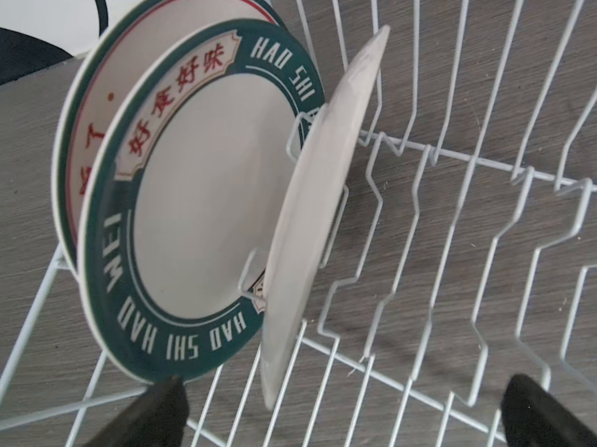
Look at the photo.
The teal-banded plate @ (180, 204) lies, in relation to the red-lettered plate @ (87, 118), on the right side of it in the image.
Gripper direction (vertical, image) to get closer to the teal-banded plate @ (180, 204): up.
Vertical direction in the photo, the teal-banded plate @ (180, 204) to the red-lettered plate @ (87, 118): up.
